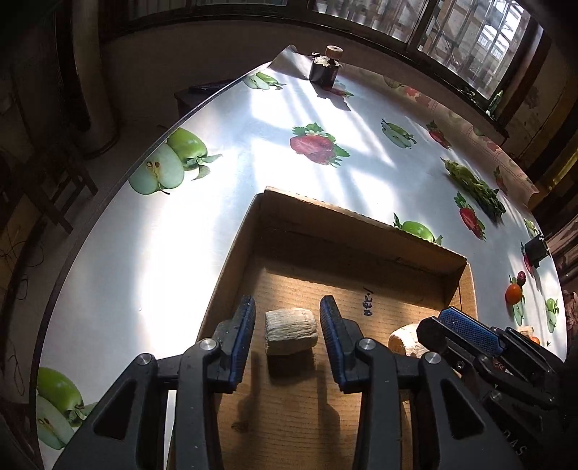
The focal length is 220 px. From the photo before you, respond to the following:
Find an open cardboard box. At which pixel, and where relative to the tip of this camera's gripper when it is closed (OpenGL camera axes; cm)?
[347,221], offset (4.5, 5.2, -3.3)

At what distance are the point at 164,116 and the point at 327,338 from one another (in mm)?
1722

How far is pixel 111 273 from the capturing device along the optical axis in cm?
12.4

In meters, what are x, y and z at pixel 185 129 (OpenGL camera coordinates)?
(-0.108, 0.120, -0.193)

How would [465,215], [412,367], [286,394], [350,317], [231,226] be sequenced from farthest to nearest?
[465,215]
[231,226]
[350,317]
[286,394]
[412,367]

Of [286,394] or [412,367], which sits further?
[286,394]

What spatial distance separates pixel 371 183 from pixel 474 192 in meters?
0.257

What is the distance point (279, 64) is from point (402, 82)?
0.837m

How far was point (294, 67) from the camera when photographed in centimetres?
37.0

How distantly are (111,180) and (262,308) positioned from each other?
150.9 centimetres

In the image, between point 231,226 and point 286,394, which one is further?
point 231,226

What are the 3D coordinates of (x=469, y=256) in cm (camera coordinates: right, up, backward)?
(23.7, -1.7, -21.9)

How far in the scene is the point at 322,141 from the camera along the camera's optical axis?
0.261 meters

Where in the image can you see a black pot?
(536, 250)

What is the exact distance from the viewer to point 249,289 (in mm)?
153

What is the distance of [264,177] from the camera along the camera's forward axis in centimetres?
21.1

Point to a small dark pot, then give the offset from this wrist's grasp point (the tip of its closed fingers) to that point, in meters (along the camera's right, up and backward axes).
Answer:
(323, 71), offset (0.073, 0.384, -0.216)

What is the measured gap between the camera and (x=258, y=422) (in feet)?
0.353

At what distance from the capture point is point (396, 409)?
45 millimetres

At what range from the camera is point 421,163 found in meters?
0.297
